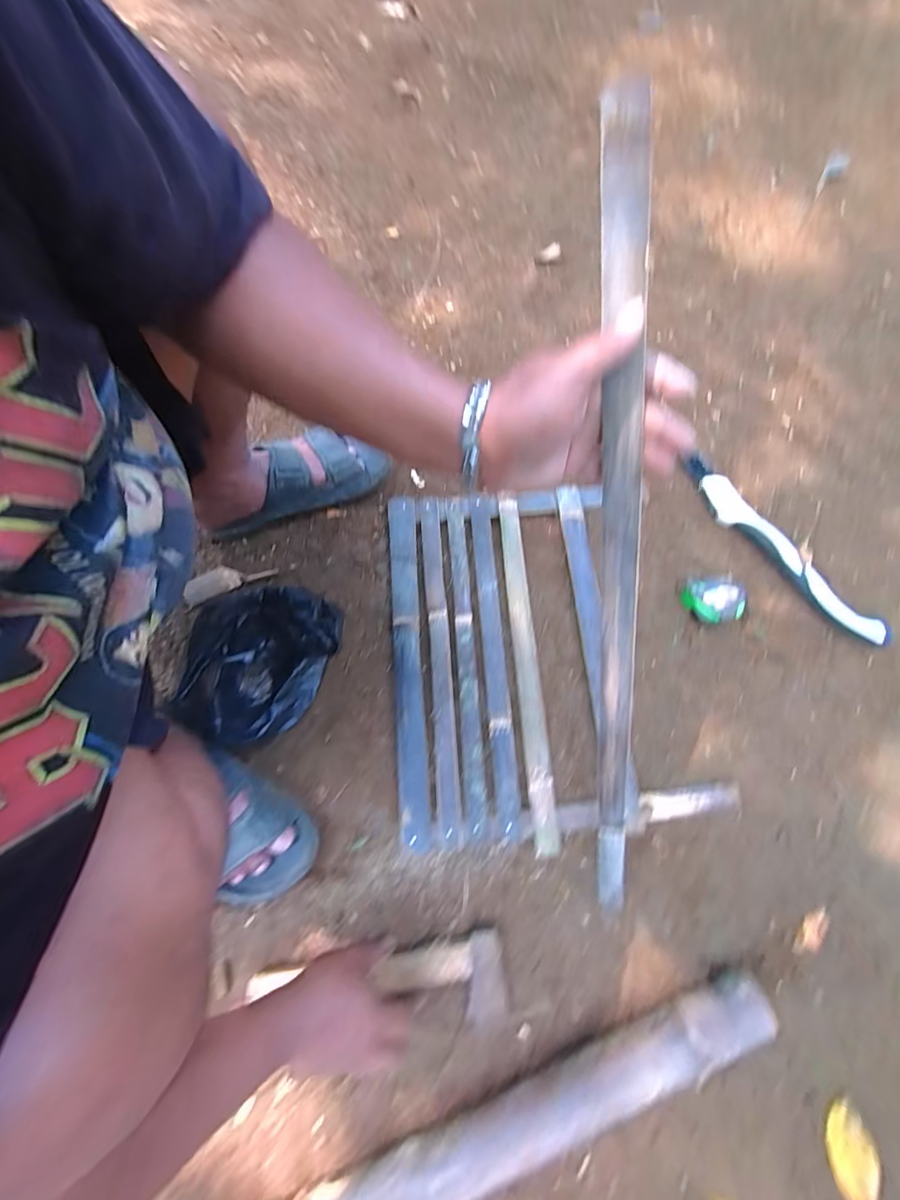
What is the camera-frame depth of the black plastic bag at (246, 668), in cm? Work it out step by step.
Edge pixels: (289, 586), (213, 748)
Real size across the line of sight ≈ 22.5 cm
Apparent size = √((289 - 213)² + (748 - 586)²) = 179 px
Focal length ≈ 450 px
Distance = focal length · real size / apparent size = 450 · 22.5 / 179 = 56.6 cm
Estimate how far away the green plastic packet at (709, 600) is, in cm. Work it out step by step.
Edge pixels: (680, 600), (746, 600)
Real size across the line of sight ≈ 9.5 cm
Apparent size = 746 - 680 = 66 px
Distance = focal length · real size / apparent size = 450 · 9.5 / 66 = 64.8 cm
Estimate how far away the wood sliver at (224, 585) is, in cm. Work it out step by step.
Edge pixels: (185, 607), (278, 570)
Real size across the line of sight ≈ 14.0 cm
Apparent size = √((278 - 185)² + (607 - 570)²) = 100 px
Distance = focal length · real size / apparent size = 450 · 14.0 / 100 = 63.0 cm
